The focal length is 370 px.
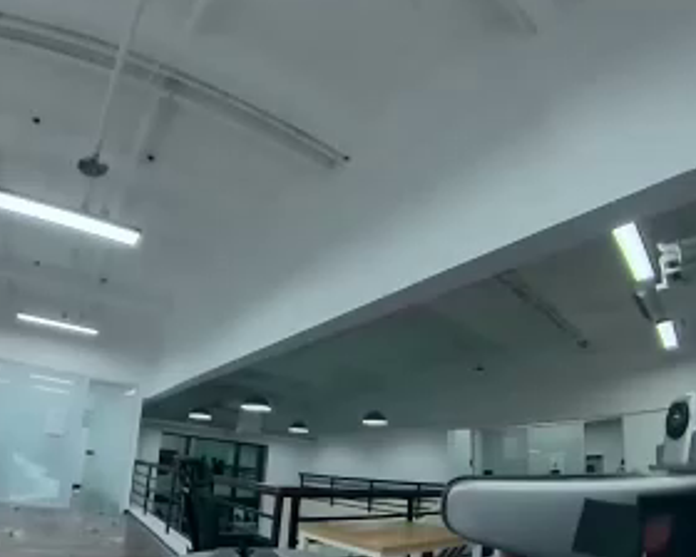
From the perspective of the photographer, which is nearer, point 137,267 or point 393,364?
point 137,267

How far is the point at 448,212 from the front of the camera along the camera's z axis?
2.173m

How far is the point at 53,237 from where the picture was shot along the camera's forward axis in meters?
3.974

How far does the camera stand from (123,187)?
3413 mm

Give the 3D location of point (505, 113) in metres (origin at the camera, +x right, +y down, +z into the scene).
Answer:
(0.876, -0.911, 2.095)

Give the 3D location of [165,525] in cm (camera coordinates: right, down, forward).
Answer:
(-235.2, 331.5, 391.2)

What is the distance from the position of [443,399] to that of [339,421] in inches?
82.95

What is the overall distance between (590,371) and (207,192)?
7.491 meters

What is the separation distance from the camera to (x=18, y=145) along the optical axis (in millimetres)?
2668

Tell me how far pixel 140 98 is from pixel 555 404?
820.5cm

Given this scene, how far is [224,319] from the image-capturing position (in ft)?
13.008

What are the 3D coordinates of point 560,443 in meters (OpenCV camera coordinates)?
(4.669, 3.211, 7.369)

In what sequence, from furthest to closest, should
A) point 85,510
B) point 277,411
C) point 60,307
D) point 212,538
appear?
1. point 277,411
2. point 60,307
3. point 85,510
4. point 212,538

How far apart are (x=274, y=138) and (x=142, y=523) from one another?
212.08 inches

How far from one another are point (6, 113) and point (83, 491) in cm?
551.5

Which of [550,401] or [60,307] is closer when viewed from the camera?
[60,307]

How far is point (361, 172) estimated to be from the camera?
2.892 m

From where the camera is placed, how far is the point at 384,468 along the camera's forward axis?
24.792 feet

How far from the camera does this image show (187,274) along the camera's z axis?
508.0 centimetres

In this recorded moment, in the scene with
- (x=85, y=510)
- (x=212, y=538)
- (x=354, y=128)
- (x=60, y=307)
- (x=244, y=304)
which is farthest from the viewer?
(x=60, y=307)

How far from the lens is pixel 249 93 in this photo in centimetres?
253.7

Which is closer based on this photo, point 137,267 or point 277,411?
point 137,267

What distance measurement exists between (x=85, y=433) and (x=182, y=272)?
325.1 cm
